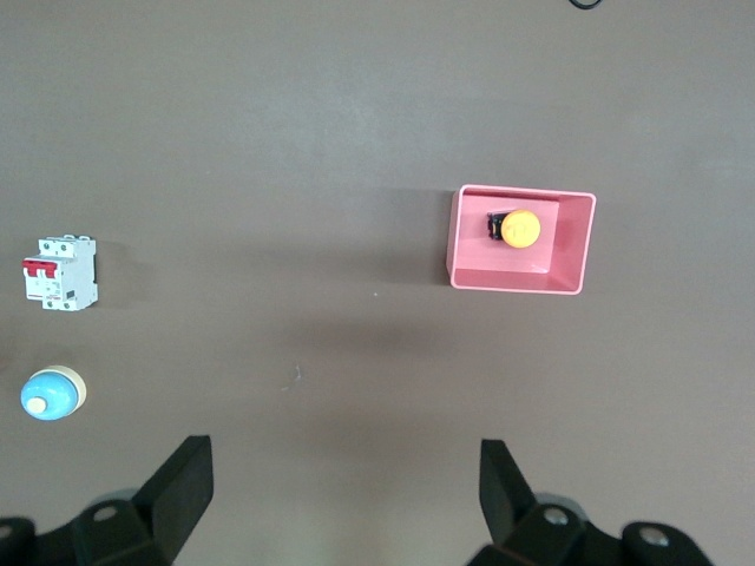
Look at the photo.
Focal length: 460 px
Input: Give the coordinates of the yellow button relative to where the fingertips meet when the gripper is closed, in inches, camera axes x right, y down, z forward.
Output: (6.0, -4.6, 11.7)
